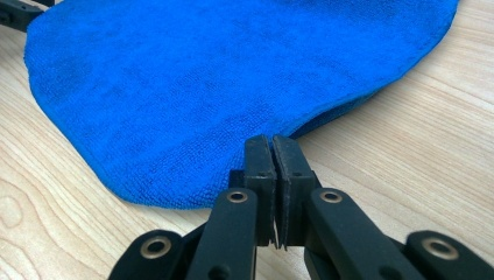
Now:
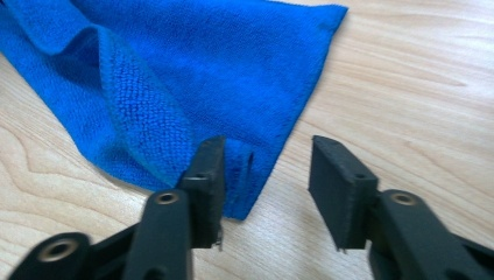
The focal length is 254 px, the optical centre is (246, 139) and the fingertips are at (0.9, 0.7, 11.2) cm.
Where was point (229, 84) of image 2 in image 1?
[349, 39]
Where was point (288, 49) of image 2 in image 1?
[414, 7]
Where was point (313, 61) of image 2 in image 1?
[443, 15]
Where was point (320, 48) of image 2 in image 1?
[451, 5]
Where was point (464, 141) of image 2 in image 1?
out of view
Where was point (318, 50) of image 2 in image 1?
[448, 7]
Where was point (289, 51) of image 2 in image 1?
[415, 9]
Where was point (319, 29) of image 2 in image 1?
out of view
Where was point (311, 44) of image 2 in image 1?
[441, 1]
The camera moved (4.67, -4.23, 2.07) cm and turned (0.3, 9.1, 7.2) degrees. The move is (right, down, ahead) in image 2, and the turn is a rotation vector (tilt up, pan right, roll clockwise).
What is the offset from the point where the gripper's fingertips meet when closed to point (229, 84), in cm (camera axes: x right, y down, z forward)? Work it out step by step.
In image 1: (349, 39)
Lens distortion: small
Corrected for the turn = (349, 39) rotated by (-0.3, -9.1, -7.2) degrees = (292, 36)
Disparity in x = 292 - 229 = 63 px
Pixels from centre = 292 - 246 = 46 px
Depth = (focal length * move right - pixels from centre * move ahead) / disparity = (254 * 4.67 - 46 * 2.07) / 63 = (1186.18 - 95.22) / 63 = 1090.96 / 63 = 17.3 cm
Right of the camera = (x - centre x) * depth / focal length = (229 - 246) * 17.3 / 254 = -1.2 cm
Down from the camera = (y - centre y) * depth / focal length = (84 - 139) * 17.3 / 254 = -3.7 cm
Offset = (right, down, depth) - fingertips = (-1.2, -3.7, 17.3) - (0.9, 0.7, 11.2) = (-2.1, -4.4, 6.1) cm
Is that point where the fingertips would close? no
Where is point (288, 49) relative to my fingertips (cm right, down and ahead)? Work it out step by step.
In image 1: (414, 7)
Lens distortion: small
Corrected for the turn = (414, 7) rotated by (-0.3, -9.1, -7.2) degrees = (345, 3)
Disparity in x = 345 - 288 = 57 px
Pixels from centre = 345 - 246 = 99 px
Depth = (focal length * move right - pixels from centre * move ahead) / disparity = (254 * 4.67 - 99 * 2.07) / 57 = (1186.18 - 204.93) / 57 = 981.25 / 57 = 17.2 cm
Right of the camera = (x - centre x) * depth / focal length = (288 - 246) * 17.2 / 254 = 2.8 cm
Down from the camera = (y - centre y) * depth / focal length = (49 - 139) * 17.2 / 254 = -6.1 cm
Offset = (right, down, depth) - fingertips = (2.8, -6.1, 17.2) - (0.9, 0.7, 11.2) = (1.9, -6.8, 6.0) cm
Is that point where the fingertips would close? no
